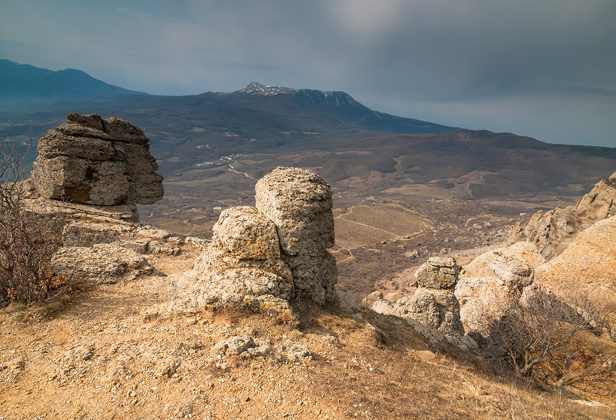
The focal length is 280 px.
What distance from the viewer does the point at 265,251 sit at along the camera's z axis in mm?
8898

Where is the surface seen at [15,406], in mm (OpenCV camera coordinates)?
(-5151, 3449, 4949)

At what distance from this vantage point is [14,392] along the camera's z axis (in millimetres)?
5270

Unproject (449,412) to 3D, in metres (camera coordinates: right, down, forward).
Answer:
(2.80, 3.98, 5.55)

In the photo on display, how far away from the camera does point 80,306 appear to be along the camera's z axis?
837 centimetres

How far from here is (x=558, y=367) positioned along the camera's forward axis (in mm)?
13625

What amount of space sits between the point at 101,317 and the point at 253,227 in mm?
4880

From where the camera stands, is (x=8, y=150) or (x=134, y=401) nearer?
(x=134, y=401)

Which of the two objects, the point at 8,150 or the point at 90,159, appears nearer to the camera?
the point at 8,150

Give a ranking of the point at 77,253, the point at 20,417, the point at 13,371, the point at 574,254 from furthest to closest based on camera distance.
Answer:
the point at 574,254
the point at 77,253
the point at 13,371
the point at 20,417

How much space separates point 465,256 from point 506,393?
69.1 m

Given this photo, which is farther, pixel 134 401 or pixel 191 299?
pixel 191 299

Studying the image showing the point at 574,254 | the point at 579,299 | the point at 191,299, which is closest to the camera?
the point at 191,299

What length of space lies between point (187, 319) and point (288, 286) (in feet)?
9.65

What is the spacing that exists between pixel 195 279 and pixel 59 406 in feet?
16.9

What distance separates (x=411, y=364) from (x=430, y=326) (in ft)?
28.3

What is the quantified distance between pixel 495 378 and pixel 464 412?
5.09 meters

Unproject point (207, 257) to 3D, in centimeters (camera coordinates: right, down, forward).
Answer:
(-343, 161, 958)

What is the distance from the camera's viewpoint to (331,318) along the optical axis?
902 centimetres

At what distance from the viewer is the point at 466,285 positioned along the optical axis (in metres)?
21.4

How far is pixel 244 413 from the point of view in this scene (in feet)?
16.1

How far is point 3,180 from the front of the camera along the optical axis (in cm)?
942

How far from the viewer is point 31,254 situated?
26.5 ft
